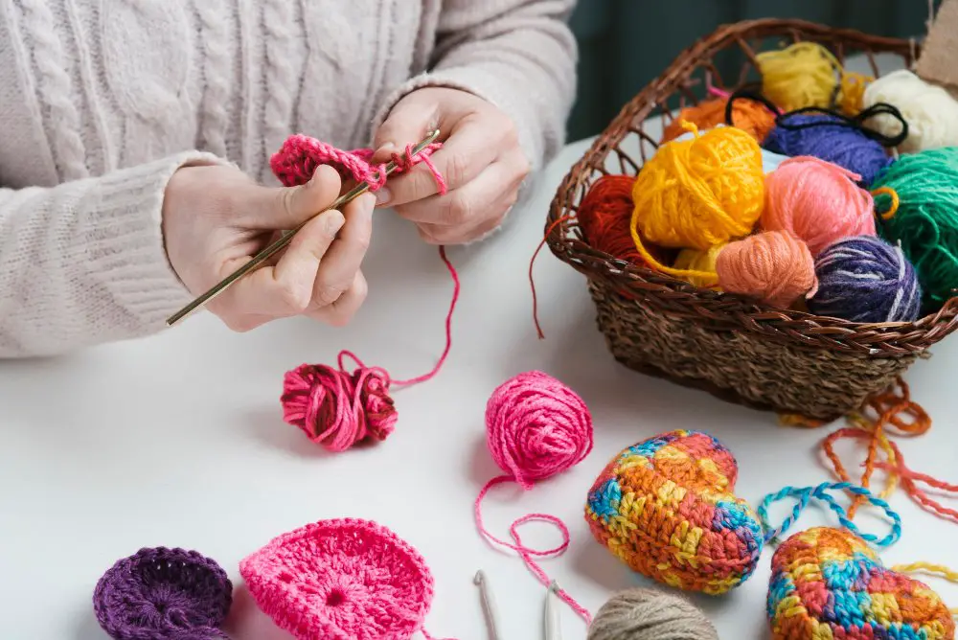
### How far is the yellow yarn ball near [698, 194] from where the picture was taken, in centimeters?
76.9 cm

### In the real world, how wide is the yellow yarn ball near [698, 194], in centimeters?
9.0 cm

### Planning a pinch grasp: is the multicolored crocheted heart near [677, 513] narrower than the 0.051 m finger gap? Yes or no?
No

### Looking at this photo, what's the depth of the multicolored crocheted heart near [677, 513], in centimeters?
66.4 cm

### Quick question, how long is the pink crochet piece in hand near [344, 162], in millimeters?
85 mm

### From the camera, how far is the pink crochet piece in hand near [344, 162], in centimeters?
70.8 cm

